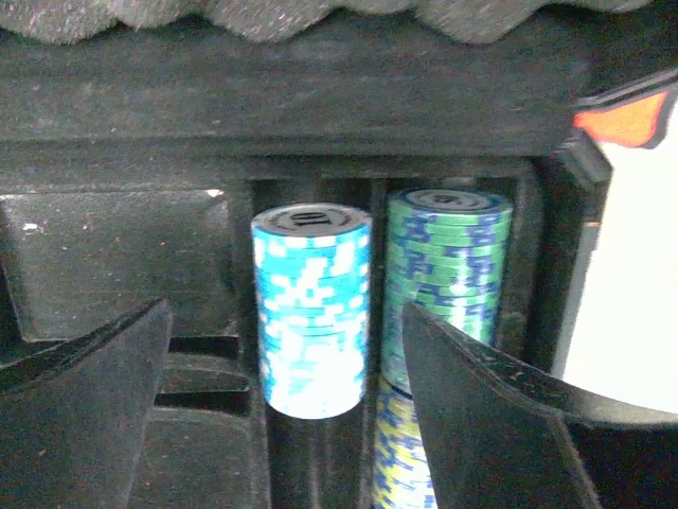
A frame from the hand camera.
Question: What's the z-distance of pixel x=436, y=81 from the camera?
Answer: ~11.4 centimeters

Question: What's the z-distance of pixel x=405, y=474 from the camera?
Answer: ~17.9 centimeters

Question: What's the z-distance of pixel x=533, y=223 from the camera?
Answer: ~15.3 centimeters

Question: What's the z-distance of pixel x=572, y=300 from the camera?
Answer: ~15.0 centimeters

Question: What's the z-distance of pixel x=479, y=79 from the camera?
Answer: ~11.5 centimeters

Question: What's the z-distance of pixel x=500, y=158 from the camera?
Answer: ~14.0 centimeters

